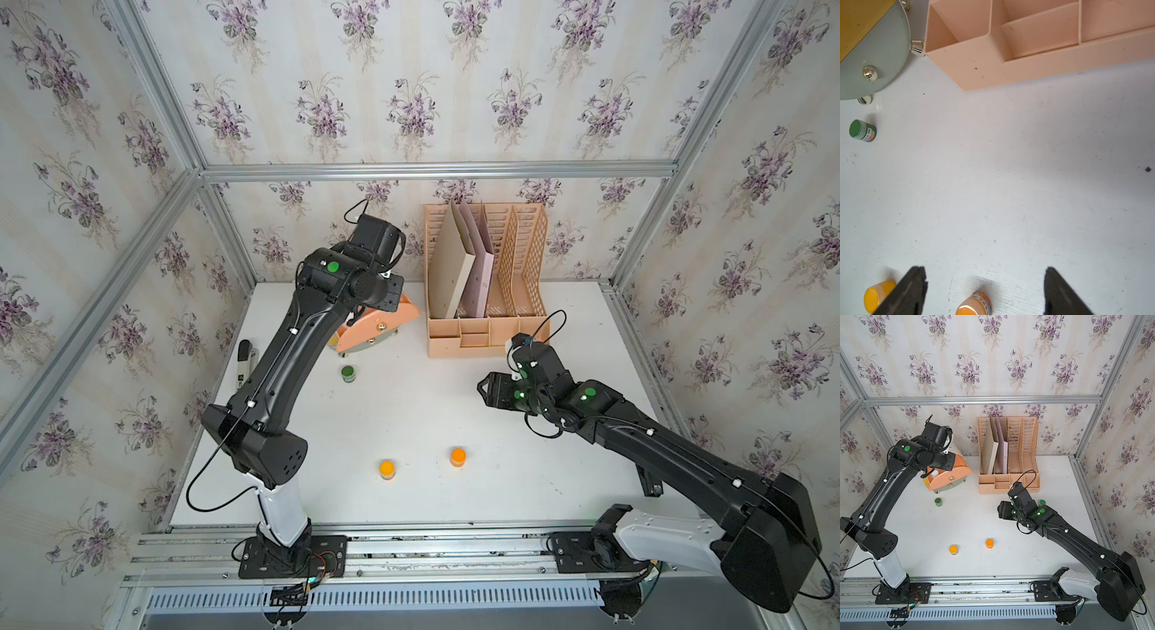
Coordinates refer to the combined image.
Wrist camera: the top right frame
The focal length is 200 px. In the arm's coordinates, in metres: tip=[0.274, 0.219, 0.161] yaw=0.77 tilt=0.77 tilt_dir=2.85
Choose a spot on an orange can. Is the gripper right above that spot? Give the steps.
Orange can: pixel (876, 295)
Going straight down, the gripper lands at: (1036, 235)
Offset right in the picture ≈ -0.221 m
Offset up in the picture ≈ -0.086 m
Picture right, in the arm's axes = (cos(yaw), sin(yaw)) = (cos(0.77), sin(0.77)) = (0.718, 0.696)
Picture up, in the arm's axes = (-sin(yaw), cos(yaw)) = (-0.696, 0.718)
Move = offset right × picture right + offset up × picture up = -0.221 × (0.718, 0.696) + (-0.086) × (-0.696, 0.718) = (-0.099, -0.216) m
Target = tip + move = (0.274, 0.219) + (-0.099, -0.216) = (0.175, 0.003) m
Length of the move = √((-0.099)² + (-0.216)²) = 0.238 m
Lined up (within 0.02 m)? 0.238 ≥ 0.02, so no
